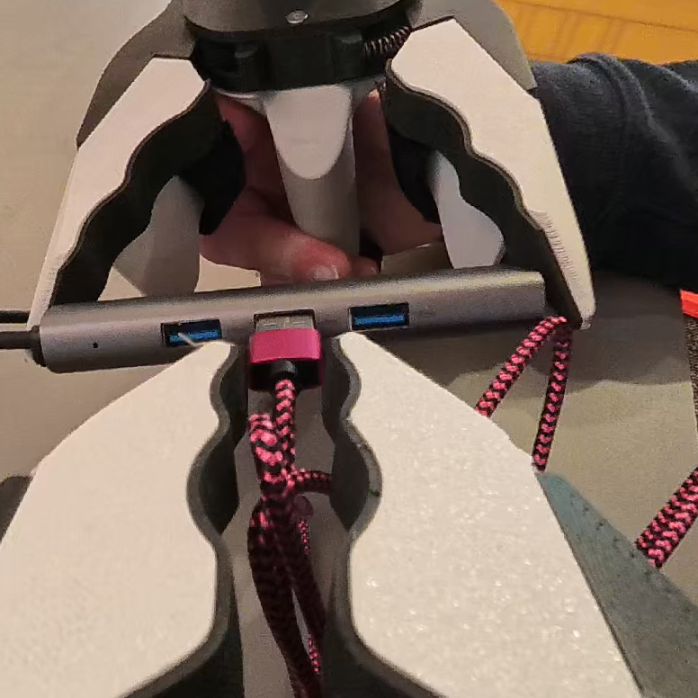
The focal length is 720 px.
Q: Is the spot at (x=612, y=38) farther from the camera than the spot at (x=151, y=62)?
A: Yep.
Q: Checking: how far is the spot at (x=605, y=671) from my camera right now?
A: Its depth is about 6.9 centimeters.
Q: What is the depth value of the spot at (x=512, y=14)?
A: It's roughly 41.3 centimeters from the lens.
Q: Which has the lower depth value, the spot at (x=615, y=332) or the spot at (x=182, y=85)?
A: That would be the spot at (x=182, y=85).
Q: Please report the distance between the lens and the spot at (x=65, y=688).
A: About 6.3 centimeters from the camera.
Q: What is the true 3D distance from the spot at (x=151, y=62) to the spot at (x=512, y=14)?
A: approx 25.9 centimeters
